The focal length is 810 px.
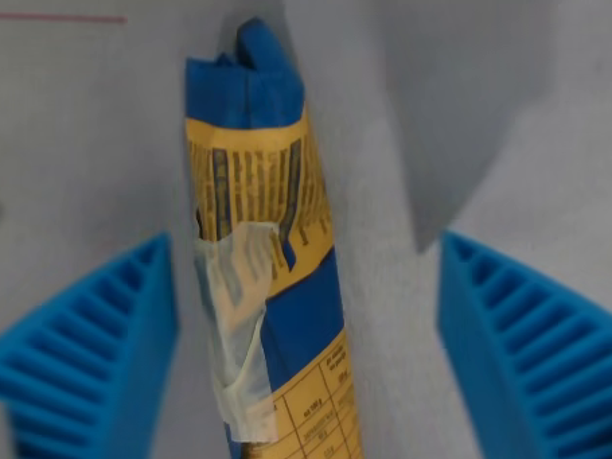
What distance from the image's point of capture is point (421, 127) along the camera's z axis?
0.203m

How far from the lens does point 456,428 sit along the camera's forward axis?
0.786 ft

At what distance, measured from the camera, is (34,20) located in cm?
19.3

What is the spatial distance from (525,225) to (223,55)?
89 mm

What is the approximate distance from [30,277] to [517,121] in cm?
13.4

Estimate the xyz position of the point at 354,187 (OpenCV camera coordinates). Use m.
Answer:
(0.012, -0.011, 0.209)

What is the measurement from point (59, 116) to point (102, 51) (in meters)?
0.020

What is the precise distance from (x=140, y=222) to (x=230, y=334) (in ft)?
0.147

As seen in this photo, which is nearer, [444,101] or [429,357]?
[444,101]

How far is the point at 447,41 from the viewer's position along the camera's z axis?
195 mm

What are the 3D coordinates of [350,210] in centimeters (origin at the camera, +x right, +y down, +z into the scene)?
(1.2, -0.5, 21.2)

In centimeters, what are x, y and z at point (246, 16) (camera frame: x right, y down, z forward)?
(-1.4, -5.0, 19.3)

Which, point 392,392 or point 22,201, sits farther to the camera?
point 392,392

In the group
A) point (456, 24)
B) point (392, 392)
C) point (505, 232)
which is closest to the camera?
point (456, 24)

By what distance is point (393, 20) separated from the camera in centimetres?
19.3

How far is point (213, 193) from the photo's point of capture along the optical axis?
17.5cm

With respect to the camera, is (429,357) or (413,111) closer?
(413,111)

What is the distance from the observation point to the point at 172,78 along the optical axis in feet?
0.651

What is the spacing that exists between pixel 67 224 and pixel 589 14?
0.456ft

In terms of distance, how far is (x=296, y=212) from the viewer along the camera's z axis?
186 mm

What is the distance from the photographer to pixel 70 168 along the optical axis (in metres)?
0.207

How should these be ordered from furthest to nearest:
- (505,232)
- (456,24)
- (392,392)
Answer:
(392,392) > (505,232) > (456,24)
